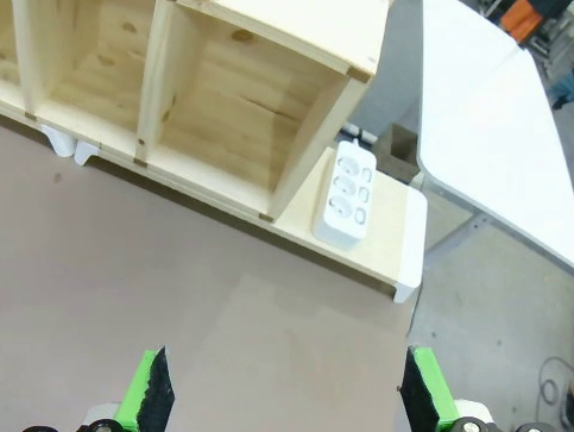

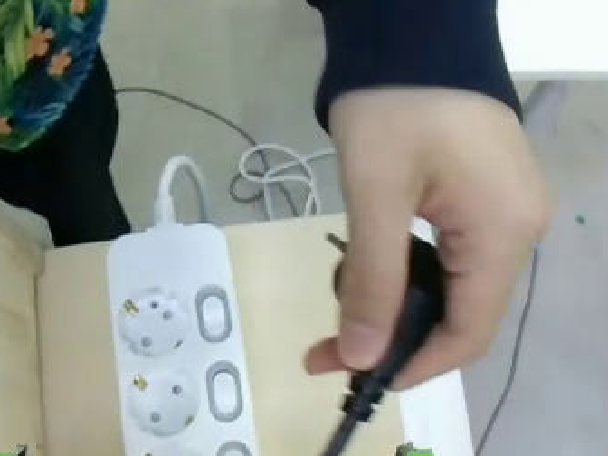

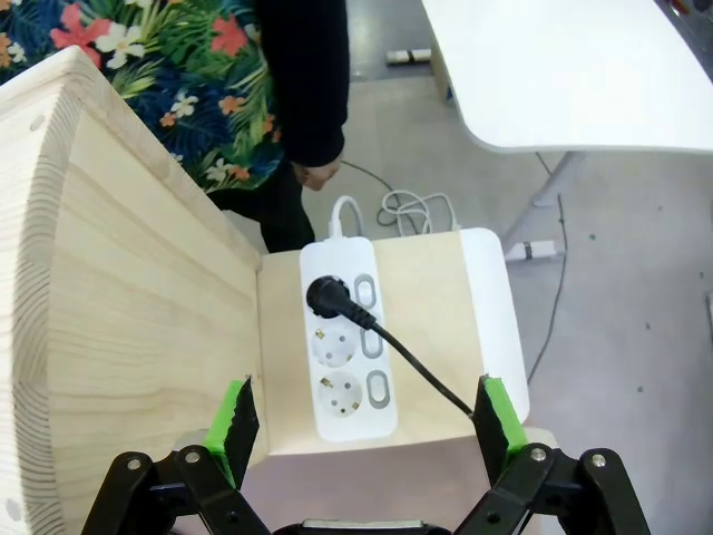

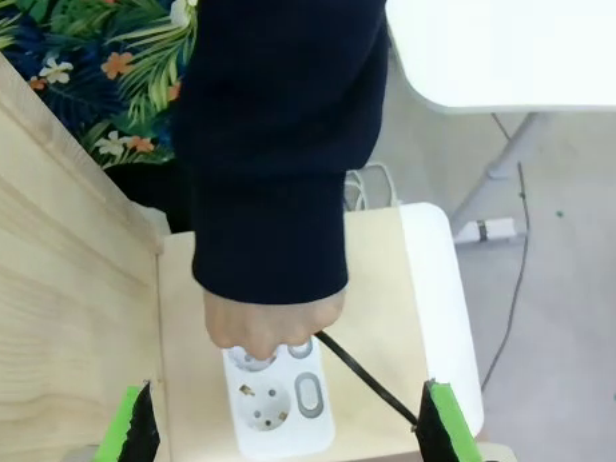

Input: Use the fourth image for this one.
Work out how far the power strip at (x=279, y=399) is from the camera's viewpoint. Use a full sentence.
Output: The distance from the camera to the power strip at (x=279, y=399) is 1.0 feet.
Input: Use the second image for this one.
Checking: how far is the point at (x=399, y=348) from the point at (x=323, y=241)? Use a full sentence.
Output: Measured point to point, the point at (x=399, y=348) and the point at (x=323, y=241) are 0.6 feet apart.
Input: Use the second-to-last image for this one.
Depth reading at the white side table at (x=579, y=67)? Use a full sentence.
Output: From where the picture was taken, the white side table at (x=579, y=67) is about 1.7 feet away.
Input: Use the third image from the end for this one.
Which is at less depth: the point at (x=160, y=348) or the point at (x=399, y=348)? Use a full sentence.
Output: Between the point at (x=160, y=348) and the point at (x=399, y=348), the one that comes first in depth is the point at (x=399, y=348).
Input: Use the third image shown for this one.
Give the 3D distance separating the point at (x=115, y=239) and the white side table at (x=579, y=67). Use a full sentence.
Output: The distance of the point at (x=115, y=239) from the white side table at (x=579, y=67) is about 2.3 feet.
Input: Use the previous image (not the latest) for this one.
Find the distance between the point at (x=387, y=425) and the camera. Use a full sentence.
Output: The camera is separated from the point at (x=387, y=425) by 1.0 feet.
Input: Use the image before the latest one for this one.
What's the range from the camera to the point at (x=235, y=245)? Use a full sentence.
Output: Along the camera's viewing axis, the point at (x=235, y=245) is 1.1 feet out.
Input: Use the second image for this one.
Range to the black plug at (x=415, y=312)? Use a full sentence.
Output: The black plug at (x=415, y=312) lies at roughly 0.7 feet from the camera.
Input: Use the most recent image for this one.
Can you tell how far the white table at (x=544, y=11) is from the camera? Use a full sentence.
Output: In camera coordinates, the white table at (x=544, y=11) has a depth of 1.9 feet.
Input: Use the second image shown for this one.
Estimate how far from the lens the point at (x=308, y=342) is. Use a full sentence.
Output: The camera is separated from the point at (x=308, y=342) by 1.3 feet.
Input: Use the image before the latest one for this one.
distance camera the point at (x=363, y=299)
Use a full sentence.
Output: The point at (x=363, y=299) is at a depth of 1.1 feet.
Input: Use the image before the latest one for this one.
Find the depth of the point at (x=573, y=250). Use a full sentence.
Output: In camera coordinates, the point at (x=573, y=250) has a depth of 4.5 feet.
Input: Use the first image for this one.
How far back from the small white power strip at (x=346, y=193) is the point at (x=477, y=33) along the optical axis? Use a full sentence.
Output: The depth gap between the small white power strip at (x=346, y=193) and the farther point at (x=477, y=33) is 2.9 feet.
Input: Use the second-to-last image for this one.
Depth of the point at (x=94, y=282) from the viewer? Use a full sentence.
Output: Judging by eye, the point at (x=94, y=282) is 0.5 feet from the camera.
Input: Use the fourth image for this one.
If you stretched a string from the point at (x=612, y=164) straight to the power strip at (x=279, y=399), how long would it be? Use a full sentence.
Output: As the crow flies, the point at (x=612, y=164) to the power strip at (x=279, y=399) is 5.5 feet.
